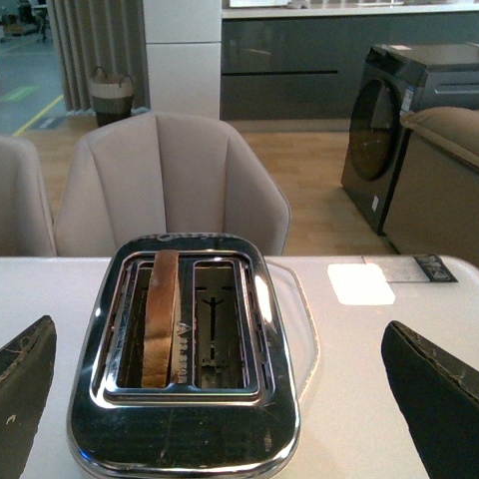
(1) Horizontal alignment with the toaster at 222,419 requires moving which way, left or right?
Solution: Hmm, right.
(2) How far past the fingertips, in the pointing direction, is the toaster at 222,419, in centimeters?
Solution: Estimated 7.9 centimeters.
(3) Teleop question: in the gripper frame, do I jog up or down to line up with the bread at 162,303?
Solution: For pointing at the bread at 162,303, the required vertical shift in the tool frame is down.
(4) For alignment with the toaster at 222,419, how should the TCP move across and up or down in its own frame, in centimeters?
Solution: Shift 1.4 centimeters to the right and 14.3 centimeters down.
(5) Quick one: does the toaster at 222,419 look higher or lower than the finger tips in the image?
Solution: In the image, the toaster at 222,419 appears lower than the finger tips.
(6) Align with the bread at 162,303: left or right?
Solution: I'd say left.
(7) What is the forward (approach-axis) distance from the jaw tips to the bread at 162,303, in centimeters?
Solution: Approx. 15.1 centimeters.
